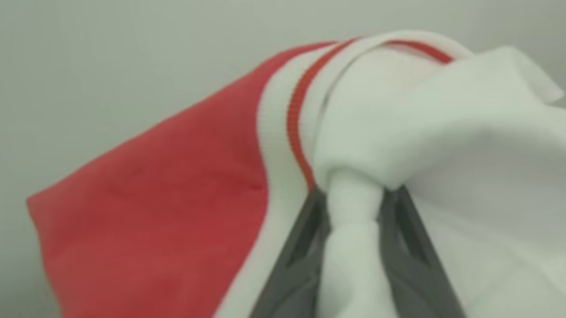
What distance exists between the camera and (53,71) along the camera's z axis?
447 mm

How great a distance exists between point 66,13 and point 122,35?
0.161 feet

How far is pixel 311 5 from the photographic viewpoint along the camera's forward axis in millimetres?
550

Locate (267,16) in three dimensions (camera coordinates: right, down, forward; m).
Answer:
(-0.015, -0.153, 0.531)

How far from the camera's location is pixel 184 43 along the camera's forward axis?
0.50 m

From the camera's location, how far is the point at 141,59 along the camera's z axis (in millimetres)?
482

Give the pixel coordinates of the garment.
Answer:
(162,258)

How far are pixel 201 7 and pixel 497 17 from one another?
48.3 centimetres

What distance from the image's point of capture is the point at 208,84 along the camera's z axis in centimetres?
53.0

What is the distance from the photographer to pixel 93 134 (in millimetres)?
491

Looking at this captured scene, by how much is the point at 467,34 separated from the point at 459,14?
0.04m

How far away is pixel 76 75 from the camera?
45.7cm

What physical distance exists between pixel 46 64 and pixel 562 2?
79.3 centimetres

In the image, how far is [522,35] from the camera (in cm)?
77.6

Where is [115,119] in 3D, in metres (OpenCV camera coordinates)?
(-0.161, -0.038, 0.494)
